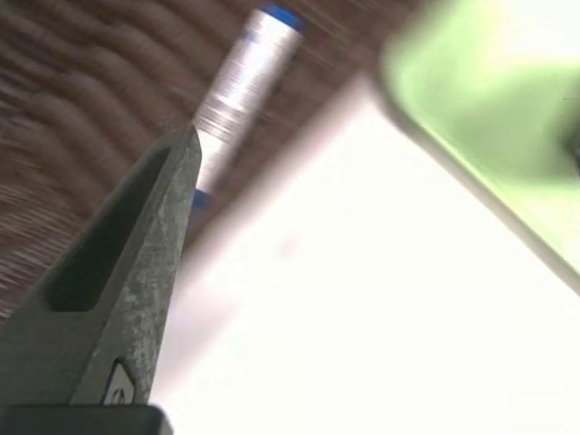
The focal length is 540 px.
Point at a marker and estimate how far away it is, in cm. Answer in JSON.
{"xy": [246, 77], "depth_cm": 29.5}
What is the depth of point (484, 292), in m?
0.269
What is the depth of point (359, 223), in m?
0.287
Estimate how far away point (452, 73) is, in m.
0.293
